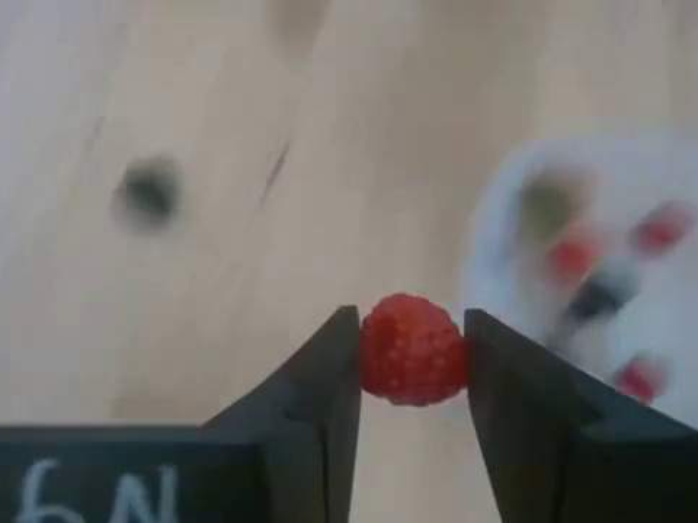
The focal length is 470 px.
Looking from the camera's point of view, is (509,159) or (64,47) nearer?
(64,47)

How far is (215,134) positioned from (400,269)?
0.374 ft

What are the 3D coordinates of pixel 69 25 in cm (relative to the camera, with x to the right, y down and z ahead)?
(-13.4, -11.3, 22.8)

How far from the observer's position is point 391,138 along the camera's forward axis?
25.5 centimetres

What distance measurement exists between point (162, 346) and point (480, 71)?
0.228 m

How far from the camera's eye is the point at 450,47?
0.273 metres

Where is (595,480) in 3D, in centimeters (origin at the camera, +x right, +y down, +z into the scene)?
(2.8, 2.5, 5.3)

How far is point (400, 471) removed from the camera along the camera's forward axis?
22.6 cm

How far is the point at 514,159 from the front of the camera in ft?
0.884

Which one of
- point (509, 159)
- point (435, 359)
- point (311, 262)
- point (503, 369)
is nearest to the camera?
point (503, 369)

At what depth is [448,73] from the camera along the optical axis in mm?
270

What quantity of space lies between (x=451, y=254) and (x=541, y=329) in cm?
6.5

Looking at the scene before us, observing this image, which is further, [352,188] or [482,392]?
[352,188]

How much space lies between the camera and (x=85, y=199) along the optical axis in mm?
216

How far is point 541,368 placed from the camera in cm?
7.4

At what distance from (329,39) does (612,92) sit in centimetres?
18.3

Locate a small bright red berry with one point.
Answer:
[410, 349]

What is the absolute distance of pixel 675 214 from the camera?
0.943ft
